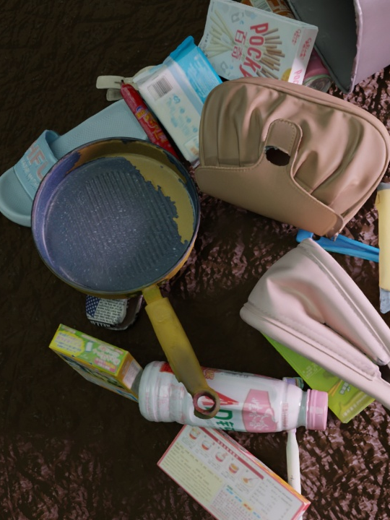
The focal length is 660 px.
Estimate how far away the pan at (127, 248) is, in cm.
73.3
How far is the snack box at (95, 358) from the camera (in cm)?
75.8
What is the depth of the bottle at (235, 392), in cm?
71.8
